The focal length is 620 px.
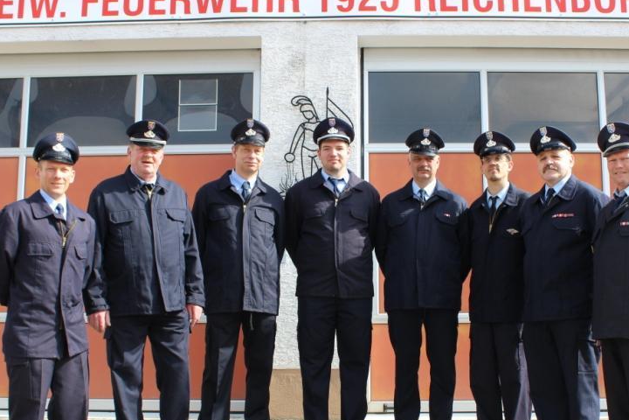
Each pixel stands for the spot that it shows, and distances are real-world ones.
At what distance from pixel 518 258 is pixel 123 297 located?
251 centimetres

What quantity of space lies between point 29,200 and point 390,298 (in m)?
2.31

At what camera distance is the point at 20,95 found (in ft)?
20.2

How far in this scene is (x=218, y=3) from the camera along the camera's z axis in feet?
18.6

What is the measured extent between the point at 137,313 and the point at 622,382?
2.74 m

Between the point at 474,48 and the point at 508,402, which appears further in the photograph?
the point at 474,48

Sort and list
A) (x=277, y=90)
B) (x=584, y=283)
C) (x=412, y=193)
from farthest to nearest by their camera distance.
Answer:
(x=277, y=90) → (x=412, y=193) → (x=584, y=283)

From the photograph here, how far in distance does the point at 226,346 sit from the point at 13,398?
4.13ft

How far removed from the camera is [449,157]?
225 inches

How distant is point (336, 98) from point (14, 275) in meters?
3.09

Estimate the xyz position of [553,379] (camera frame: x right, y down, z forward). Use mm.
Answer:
(1429, 1011, 3612)

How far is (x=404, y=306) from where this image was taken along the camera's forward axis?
13.4 ft

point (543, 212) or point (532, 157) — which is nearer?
point (543, 212)

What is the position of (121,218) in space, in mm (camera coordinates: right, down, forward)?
(-1172, 53, 3807)

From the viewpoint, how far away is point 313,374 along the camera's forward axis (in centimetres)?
410

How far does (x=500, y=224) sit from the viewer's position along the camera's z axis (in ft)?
13.3

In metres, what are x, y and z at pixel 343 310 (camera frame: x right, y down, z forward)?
(0.20, 0.67, 4.12)

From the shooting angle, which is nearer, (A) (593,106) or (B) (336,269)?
(B) (336,269)

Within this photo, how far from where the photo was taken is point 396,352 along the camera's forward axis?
4213 mm

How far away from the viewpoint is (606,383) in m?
3.20

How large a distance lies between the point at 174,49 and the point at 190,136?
0.83 meters

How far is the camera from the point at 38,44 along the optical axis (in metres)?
5.88

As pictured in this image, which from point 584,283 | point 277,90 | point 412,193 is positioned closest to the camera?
point 584,283
